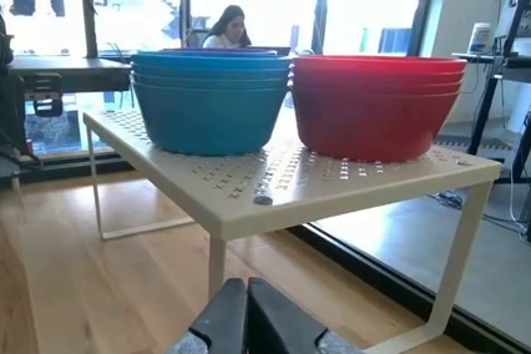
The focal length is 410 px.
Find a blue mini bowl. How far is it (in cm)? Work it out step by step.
Position in the image: (148, 57)
Edges: (132, 58), (289, 64)
Apparent size = √((289 - 132)² + (64 - 58)²) = 157 px
Actual size ≈ 10.9 cm
Depth = focal length × actual size / apparent size = 410 × 10.9 / 157 = 28.5 cm
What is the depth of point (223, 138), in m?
0.291
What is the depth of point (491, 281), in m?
1.812
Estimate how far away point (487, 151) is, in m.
3.672
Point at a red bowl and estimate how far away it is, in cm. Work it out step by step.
Position in the image: (357, 126)
Edges: (297, 124), (441, 127)
Apparent size = √((441 - 297)² + (127 - 124)²) = 144 px
Actual size ≈ 9.9 cm
Depth = focal length × actual size / apparent size = 410 × 9.9 / 144 = 28.2 cm
